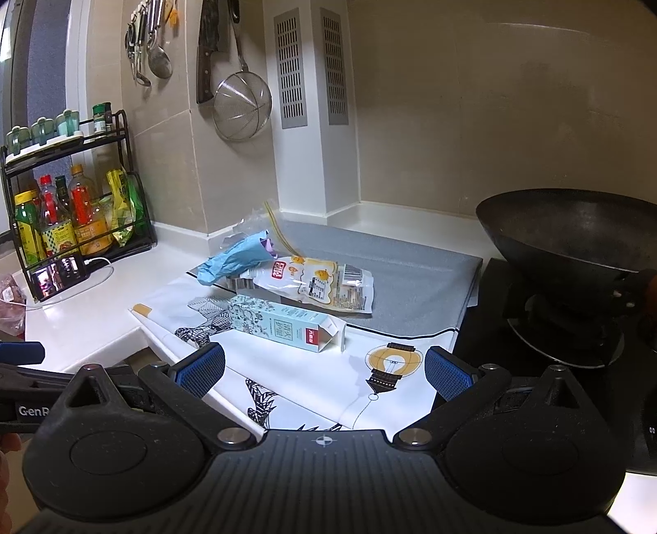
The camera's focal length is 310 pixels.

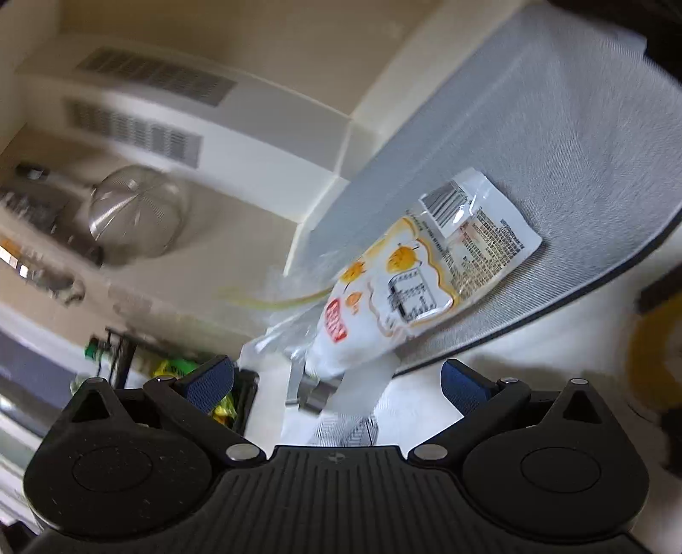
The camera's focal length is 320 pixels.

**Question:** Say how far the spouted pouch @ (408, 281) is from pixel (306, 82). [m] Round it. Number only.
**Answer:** 0.44

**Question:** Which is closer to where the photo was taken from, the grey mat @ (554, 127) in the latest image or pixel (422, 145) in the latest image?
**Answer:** grey mat @ (554, 127) in the latest image

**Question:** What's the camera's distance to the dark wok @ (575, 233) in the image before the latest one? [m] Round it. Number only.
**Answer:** 0.38

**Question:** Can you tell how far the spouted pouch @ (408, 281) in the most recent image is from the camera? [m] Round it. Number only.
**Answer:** 0.18

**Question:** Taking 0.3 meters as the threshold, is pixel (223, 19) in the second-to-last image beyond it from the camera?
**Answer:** Yes

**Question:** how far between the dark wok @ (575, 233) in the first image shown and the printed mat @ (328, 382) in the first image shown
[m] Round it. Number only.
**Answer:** 0.45

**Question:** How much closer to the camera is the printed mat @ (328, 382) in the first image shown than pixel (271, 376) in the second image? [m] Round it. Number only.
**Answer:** 0.30

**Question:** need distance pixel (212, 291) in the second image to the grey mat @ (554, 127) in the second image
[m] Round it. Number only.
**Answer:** 0.47

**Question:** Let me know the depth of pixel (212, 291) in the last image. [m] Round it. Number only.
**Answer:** 0.47

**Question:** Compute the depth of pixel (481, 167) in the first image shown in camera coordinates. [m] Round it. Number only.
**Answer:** 0.58

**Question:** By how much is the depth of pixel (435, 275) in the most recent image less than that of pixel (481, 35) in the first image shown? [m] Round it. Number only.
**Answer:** 0.27

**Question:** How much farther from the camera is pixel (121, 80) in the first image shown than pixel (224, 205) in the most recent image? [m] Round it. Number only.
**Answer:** 0.16

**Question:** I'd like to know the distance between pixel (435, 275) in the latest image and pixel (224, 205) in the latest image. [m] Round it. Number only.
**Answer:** 0.45

